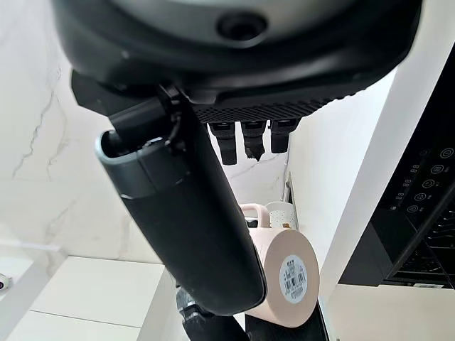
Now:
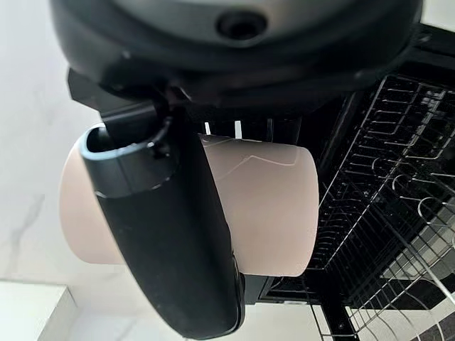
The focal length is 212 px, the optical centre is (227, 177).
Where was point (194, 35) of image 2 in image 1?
on the gripper
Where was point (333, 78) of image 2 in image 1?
on the gripper
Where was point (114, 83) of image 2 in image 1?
on the gripper
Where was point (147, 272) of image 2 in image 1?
on the gripper
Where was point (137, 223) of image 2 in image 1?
on the gripper
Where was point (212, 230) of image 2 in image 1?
on the gripper
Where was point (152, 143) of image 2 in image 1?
moved
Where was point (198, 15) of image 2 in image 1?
on the gripper
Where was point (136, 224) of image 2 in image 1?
on the gripper
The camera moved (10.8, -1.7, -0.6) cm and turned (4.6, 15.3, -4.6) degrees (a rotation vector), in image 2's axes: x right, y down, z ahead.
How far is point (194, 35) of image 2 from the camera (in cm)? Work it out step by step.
Match in image 1: it moves with the camera, so can't triangulate
Depth ≈ 4.3 cm
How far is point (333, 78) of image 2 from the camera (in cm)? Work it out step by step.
Match in image 1: it moves with the camera, so can't triangulate
Depth ≈ 4.9 cm
